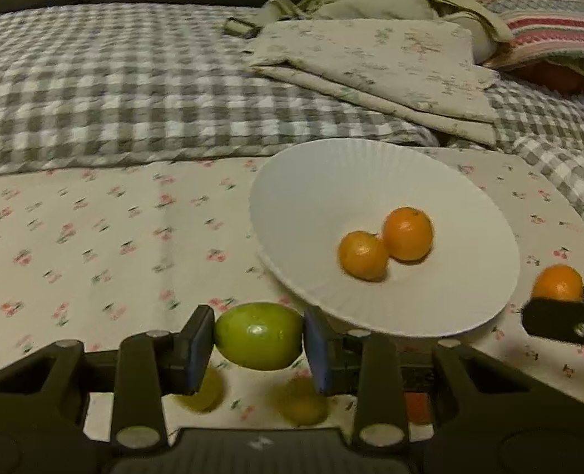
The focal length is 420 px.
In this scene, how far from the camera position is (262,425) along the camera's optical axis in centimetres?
21.2

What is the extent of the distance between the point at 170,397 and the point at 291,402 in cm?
6.8

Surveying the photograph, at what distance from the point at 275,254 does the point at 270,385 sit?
0.267 ft

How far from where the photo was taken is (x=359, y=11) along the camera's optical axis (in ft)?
1.939

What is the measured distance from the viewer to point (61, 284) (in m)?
0.257

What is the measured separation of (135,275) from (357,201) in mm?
191

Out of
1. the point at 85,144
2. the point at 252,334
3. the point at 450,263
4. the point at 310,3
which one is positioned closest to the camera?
the point at 252,334

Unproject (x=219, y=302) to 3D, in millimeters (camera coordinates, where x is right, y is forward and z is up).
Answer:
(-47, 270, -43)

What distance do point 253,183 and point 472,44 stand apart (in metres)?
0.446

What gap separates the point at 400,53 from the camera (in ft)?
1.728

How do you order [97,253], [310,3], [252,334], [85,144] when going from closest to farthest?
[252,334] < [97,253] < [85,144] < [310,3]

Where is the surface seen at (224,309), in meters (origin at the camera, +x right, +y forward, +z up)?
(-0.044, 0.266, -0.047)

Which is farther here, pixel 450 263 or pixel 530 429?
pixel 450 263

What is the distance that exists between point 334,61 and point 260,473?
0.472 metres

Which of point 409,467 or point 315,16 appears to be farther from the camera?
point 315,16

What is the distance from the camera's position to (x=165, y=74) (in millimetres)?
397

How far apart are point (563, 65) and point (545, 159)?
295 mm

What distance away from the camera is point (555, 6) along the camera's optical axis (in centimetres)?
51.1

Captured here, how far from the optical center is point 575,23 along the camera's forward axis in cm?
50.3

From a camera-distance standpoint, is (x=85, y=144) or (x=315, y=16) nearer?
(x=85, y=144)

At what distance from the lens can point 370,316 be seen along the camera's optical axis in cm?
24.0

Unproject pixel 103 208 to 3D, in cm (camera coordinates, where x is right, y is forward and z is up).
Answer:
(-15.5, 31.6, 2.3)

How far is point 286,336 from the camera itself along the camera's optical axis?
14.1cm
